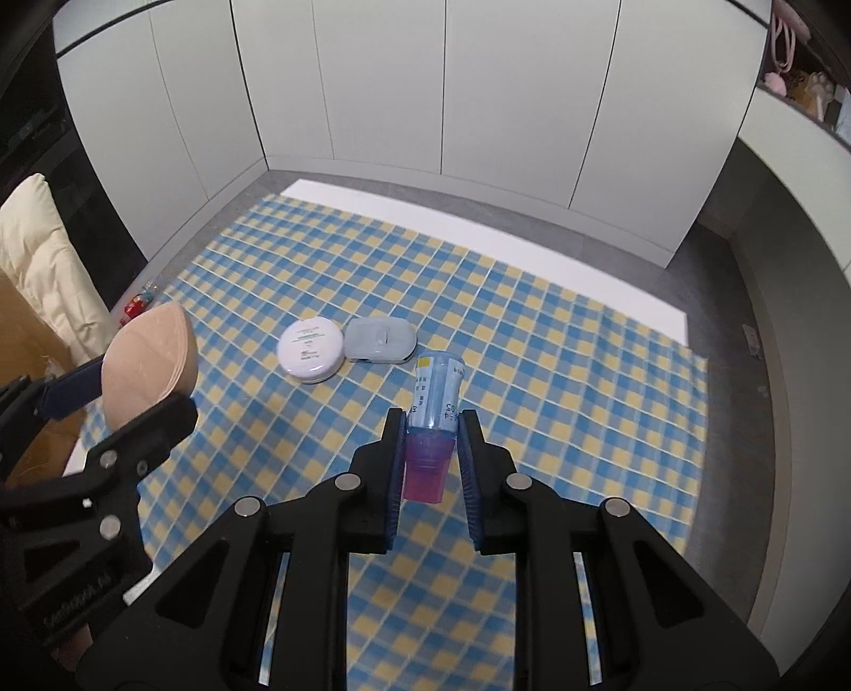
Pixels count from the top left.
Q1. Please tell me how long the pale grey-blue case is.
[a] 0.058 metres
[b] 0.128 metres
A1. [a]

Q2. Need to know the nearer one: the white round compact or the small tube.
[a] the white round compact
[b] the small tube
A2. [b]

